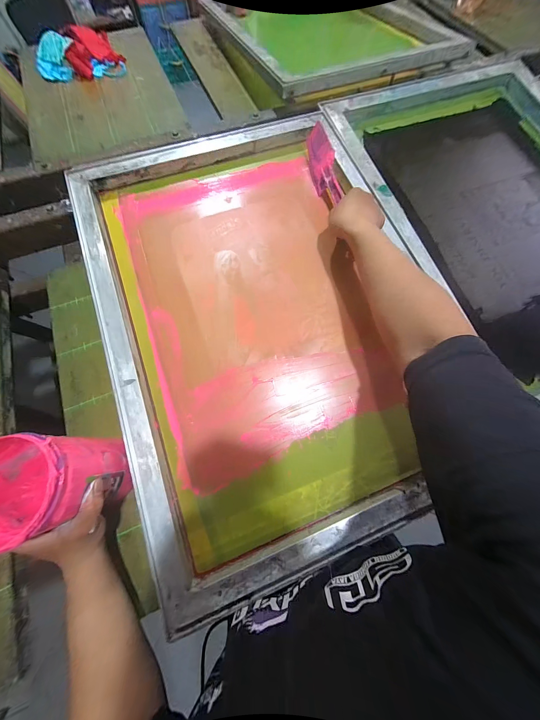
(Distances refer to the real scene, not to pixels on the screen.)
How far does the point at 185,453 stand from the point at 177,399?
0.250ft

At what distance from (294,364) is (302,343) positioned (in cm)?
3.9

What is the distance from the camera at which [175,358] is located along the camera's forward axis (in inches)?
14.16

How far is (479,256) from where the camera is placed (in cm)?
44.7

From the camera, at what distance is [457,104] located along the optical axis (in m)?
0.531

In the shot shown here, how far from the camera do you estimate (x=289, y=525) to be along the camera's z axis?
0.302 m

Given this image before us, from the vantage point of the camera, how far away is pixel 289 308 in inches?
15.22

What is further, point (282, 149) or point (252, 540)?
point (282, 149)

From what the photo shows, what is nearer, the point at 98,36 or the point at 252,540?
the point at 252,540

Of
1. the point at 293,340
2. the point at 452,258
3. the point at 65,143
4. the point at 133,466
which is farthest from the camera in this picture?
the point at 65,143

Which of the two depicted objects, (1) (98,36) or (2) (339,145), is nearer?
(2) (339,145)

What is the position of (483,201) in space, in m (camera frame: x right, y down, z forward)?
(0.441, -0.326, 0.475)

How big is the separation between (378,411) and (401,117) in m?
0.664

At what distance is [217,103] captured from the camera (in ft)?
2.124

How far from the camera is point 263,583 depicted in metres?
0.265

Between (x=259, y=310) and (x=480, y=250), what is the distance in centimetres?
45.2

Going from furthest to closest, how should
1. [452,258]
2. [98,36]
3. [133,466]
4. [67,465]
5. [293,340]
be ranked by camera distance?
[98,36] → [452,258] → [293,340] → [133,466] → [67,465]

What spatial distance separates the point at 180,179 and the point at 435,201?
1.703 feet

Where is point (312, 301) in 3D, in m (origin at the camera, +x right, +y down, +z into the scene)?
(0.072, -0.098, 0.389)

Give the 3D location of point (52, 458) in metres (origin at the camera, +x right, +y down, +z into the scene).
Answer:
(-0.201, 0.091, 0.212)

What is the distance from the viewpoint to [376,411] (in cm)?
34.0

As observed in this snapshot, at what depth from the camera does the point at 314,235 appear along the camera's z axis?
422 mm

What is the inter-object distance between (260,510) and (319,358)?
0.230 m
